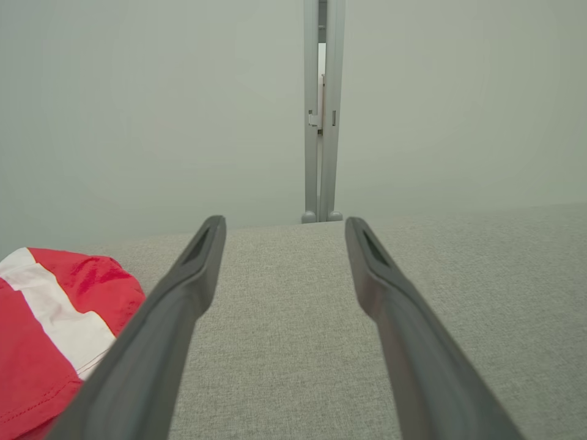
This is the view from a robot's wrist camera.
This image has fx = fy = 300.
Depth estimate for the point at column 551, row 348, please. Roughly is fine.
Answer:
26 centimetres
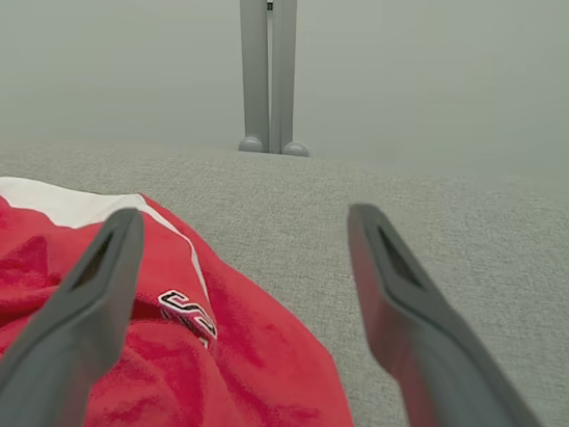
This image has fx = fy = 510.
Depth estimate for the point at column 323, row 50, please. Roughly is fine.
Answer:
69 centimetres
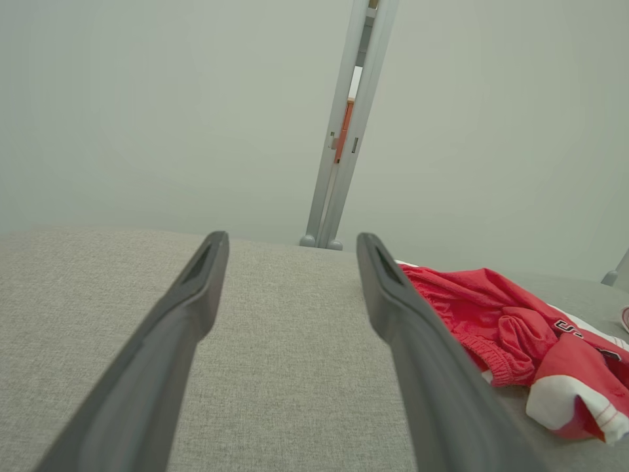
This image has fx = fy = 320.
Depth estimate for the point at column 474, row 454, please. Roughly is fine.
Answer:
5 centimetres
